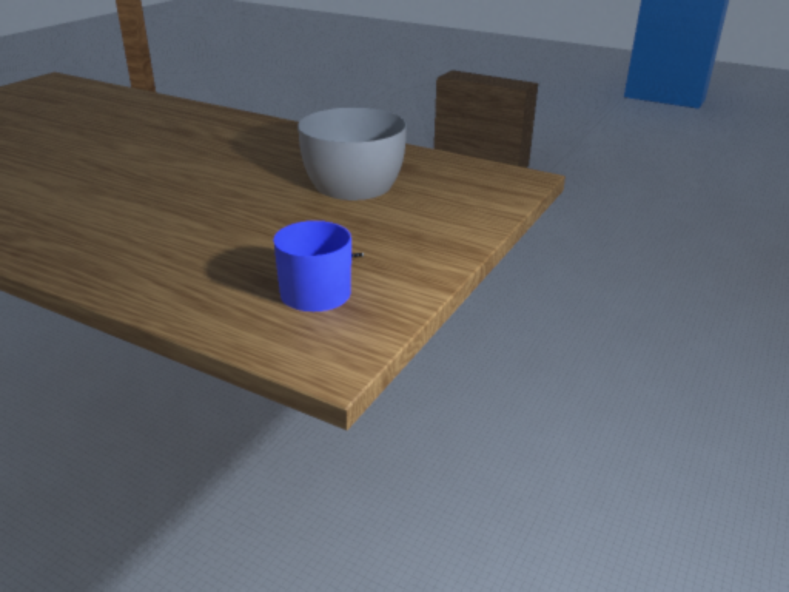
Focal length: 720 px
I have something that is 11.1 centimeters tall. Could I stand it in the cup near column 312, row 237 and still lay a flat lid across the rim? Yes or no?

no

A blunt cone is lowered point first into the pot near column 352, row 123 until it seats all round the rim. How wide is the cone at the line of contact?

16.4 centimeters

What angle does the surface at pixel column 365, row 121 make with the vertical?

2 deg

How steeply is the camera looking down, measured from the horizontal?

32 deg

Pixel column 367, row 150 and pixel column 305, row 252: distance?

23.2 centimeters

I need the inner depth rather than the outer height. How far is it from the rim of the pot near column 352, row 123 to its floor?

9.8 centimeters

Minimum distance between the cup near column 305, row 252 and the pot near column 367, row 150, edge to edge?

20.8 centimeters

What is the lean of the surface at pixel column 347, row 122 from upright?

3 deg

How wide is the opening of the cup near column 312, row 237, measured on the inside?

8.7 centimeters

